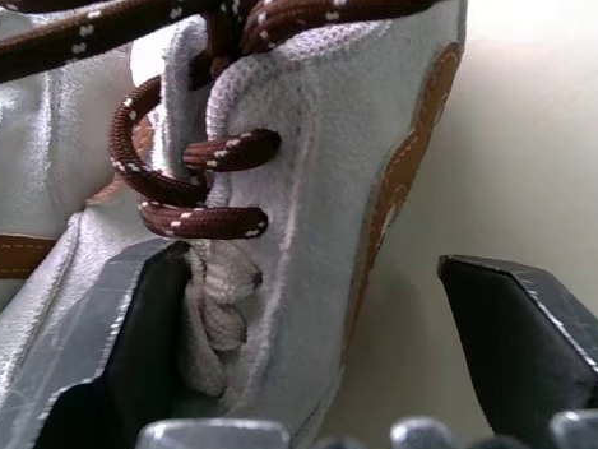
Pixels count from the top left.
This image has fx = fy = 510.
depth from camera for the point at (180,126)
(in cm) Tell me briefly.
The camera is separated from the point at (180,126) by 7.8 cm.
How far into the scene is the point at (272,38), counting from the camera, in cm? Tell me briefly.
The distance from the camera to the point at (272,38) is 6.3 cm.
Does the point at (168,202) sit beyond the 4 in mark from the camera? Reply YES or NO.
NO.
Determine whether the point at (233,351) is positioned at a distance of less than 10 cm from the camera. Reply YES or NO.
YES.
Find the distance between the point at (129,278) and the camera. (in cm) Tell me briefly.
The distance between the lens and the point at (129,278) is 7.2 cm.
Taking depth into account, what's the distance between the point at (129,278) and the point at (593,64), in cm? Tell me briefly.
Straight-line distance, the point at (129,278) to the point at (593,64): 14.0 cm.
